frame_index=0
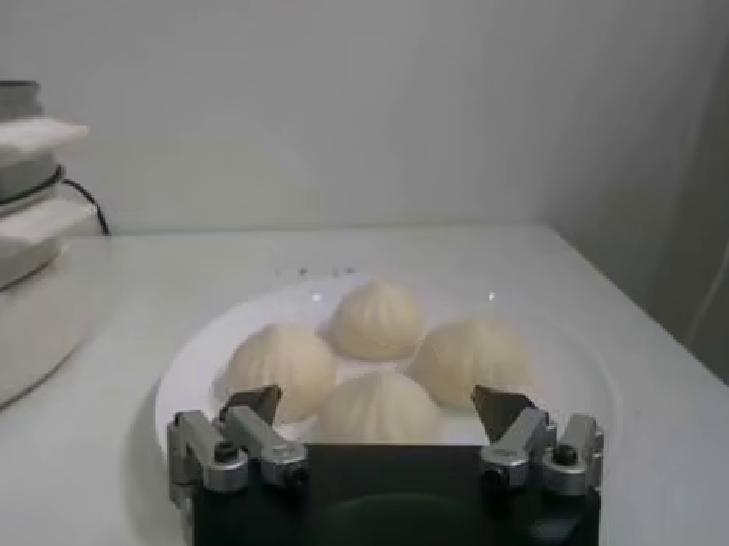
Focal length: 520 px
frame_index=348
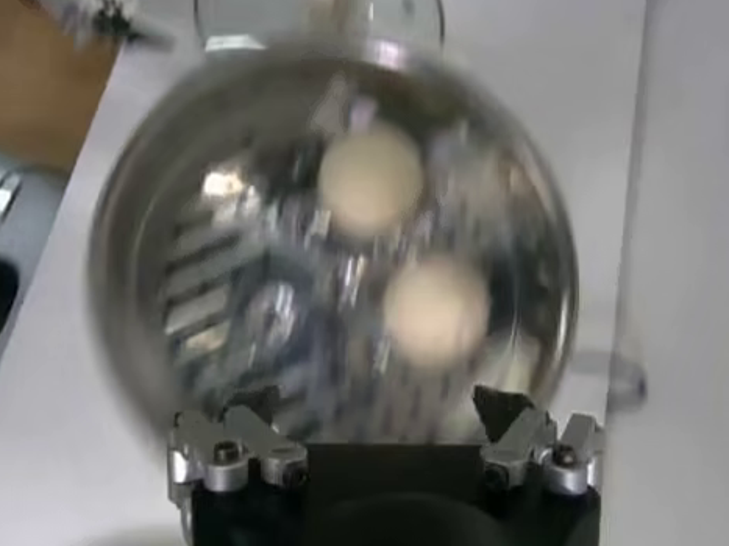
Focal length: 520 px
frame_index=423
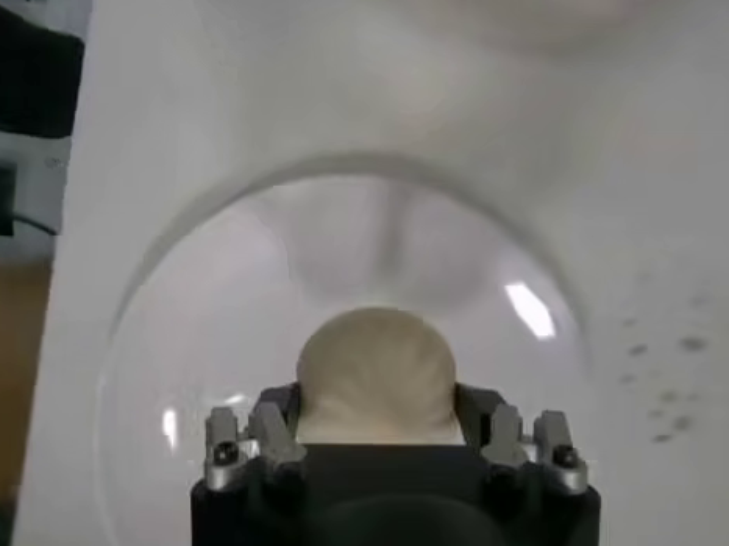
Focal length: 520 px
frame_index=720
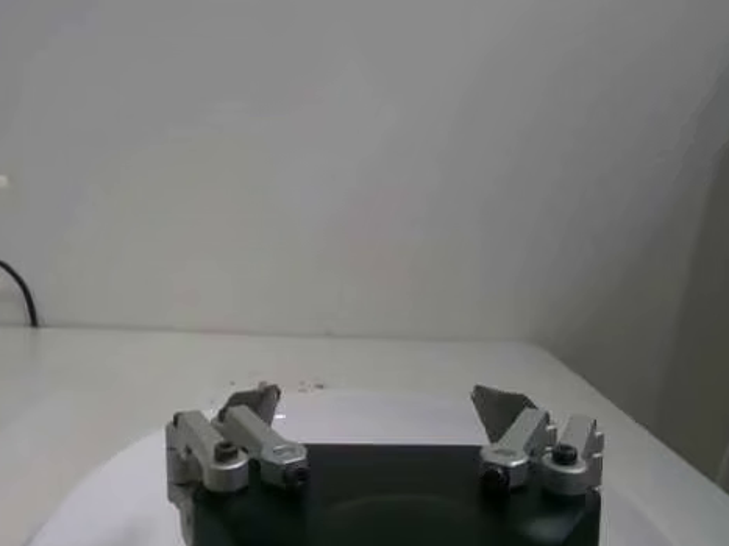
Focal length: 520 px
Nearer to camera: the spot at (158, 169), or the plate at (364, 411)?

The plate at (364, 411) is nearer.

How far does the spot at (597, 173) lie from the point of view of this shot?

Looks like 66.4 cm.

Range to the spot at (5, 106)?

58.9 cm, roughly.

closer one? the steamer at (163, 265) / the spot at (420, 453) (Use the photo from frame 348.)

I'd say the spot at (420, 453).

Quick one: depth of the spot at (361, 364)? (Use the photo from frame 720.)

Close to 56.8 cm.

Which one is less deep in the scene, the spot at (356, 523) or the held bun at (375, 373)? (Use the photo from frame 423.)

The spot at (356, 523), I think.

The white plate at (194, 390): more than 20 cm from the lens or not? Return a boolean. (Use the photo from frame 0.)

True

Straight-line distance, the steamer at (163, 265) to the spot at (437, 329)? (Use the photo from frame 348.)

Somewhere around 18.9 cm.

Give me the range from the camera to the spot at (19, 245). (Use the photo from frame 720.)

It's roughly 61.8 cm from the lens.

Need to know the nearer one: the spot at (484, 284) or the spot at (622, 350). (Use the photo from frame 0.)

The spot at (622, 350) is in front.

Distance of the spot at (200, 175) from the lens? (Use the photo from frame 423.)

It's about 34.2 cm away.

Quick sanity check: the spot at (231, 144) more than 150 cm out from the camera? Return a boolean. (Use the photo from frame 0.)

False

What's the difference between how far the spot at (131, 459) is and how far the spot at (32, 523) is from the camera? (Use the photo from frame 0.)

About 4.5 cm further away.

